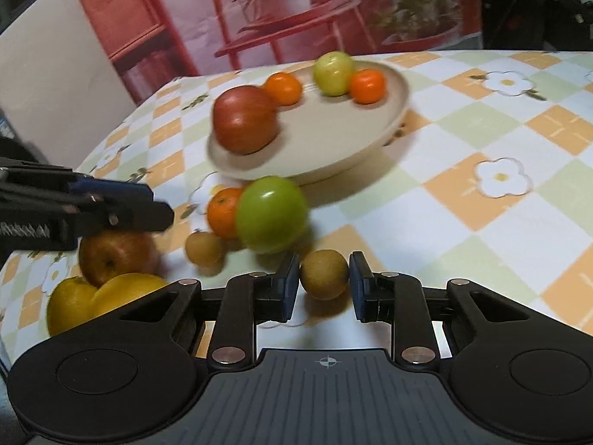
The physical width of the green fruit at pixel (272, 211) comes out to 45 mm.
The width of the red apple at pixel (243, 116) is 60 mm.
Between the green fruit at pixel (272, 211) and the red apple at pixel (243, 116), the one that comes first in depth is the green fruit.
The real-world distance between the orange at pixel (222, 206) and the red apple at pixel (243, 116) is approximately 92 mm.
